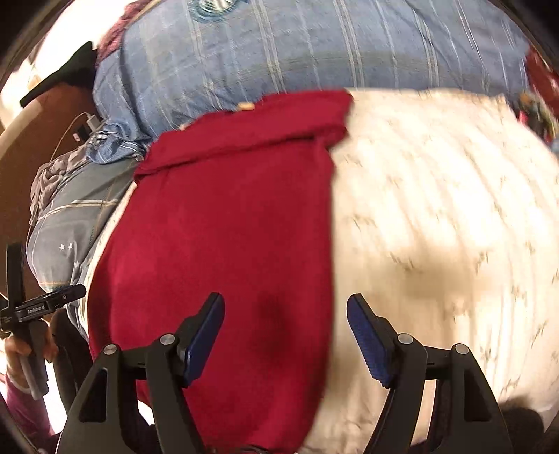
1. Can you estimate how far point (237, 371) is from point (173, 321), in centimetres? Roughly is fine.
It comes to 8 centimetres.
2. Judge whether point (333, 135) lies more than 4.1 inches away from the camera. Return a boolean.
true
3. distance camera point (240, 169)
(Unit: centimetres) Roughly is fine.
Roughly 24 centimetres from the viewpoint.
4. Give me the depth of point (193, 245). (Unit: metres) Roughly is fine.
It's 0.20 metres away.
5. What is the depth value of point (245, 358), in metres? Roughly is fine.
It's 0.14 metres away.
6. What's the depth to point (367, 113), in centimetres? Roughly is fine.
Maybe 26 centimetres.
